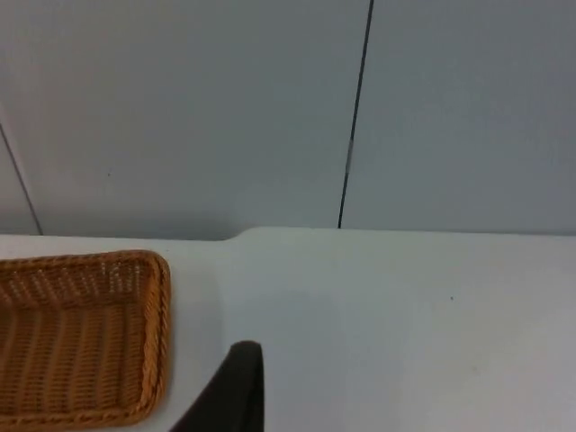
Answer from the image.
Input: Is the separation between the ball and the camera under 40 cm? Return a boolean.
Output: Not in the image
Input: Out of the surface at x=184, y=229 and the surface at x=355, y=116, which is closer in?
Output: surface at x=355, y=116
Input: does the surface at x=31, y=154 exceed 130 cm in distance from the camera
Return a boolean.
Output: False
